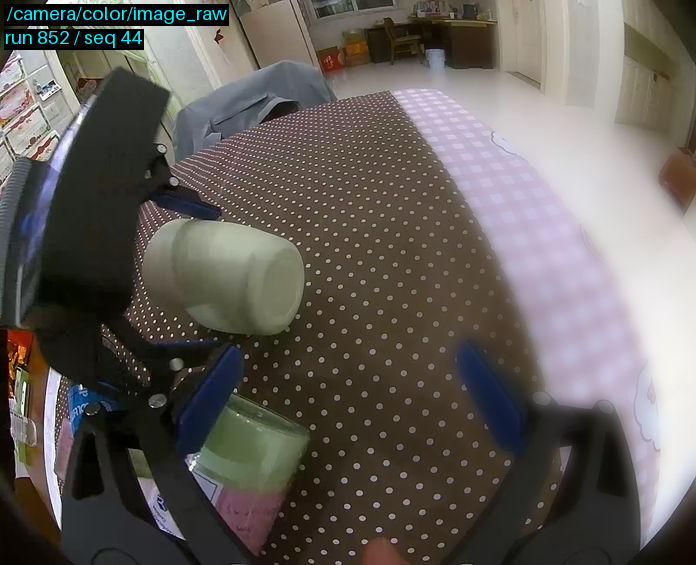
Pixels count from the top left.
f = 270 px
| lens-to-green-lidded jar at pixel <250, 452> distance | 8.7 centimetres |
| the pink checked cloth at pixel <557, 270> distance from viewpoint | 15.1 centimetres |
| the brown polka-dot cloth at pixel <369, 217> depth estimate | 21.9 centimetres |
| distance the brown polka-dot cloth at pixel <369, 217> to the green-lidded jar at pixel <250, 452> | 18.7 centimetres |
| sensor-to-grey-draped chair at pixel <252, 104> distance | 59.8 centimetres |
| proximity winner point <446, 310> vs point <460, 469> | Point <460, 469> |
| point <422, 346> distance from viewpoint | 14.9 centimetres |
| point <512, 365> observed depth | 12.7 centimetres |
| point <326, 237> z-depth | 21.7 centimetres |
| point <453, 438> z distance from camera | 11.4 centimetres |
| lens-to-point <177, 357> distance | 12.8 centimetres |
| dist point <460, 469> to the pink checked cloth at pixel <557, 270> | 14.7 centimetres |
